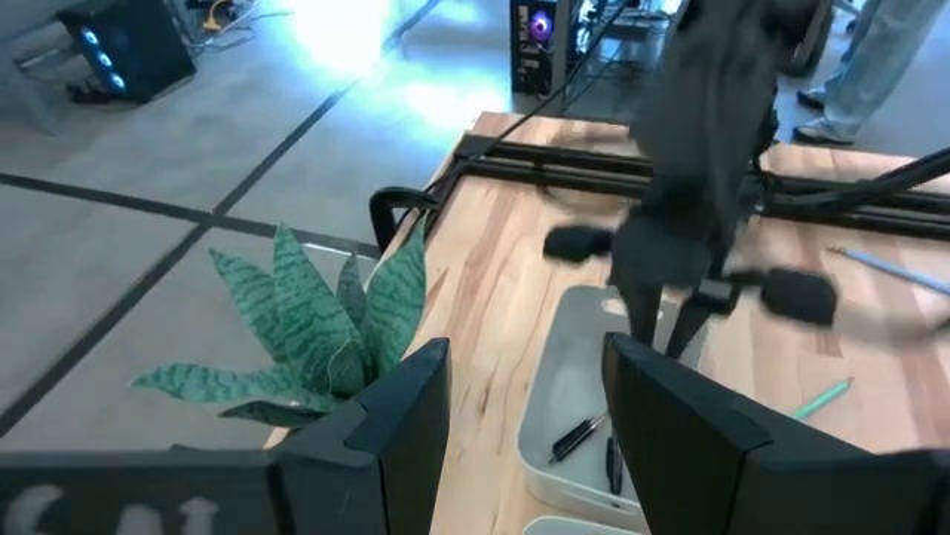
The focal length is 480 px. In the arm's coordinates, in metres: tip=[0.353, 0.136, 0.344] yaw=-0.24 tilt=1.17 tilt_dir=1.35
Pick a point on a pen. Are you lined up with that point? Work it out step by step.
Pen: at (582, 431)
Going straight down, the gripper lands: below the image
Offset right in the image ≈ 0.065 m
Offset up in the image ≈ 0.158 m
Image right, in the arm's axes = (cos(yaw), sin(yaw)) = (cos(-0.24), sin(-0.24)) = (0.971, -0.238)
Image up, in the arm's axes = (-sin(yaw), cos(yaw)) = (0.238, 0.971)
Move = offset right · image right + offset up · image up = 0.065 · (0.971, -0.238) + 0.158 · (0.238, 0.971) = (0.101, 0.138) m
New position = tip + move = (0.353, 0.136) + (0.101, 0.138) = (0.454, 0.274) m
Length of the move = √(0.101² + 0.138²) = 0.171 m
Lined up (within 0.02 m)? 0.171 ≥ 0.02, so no
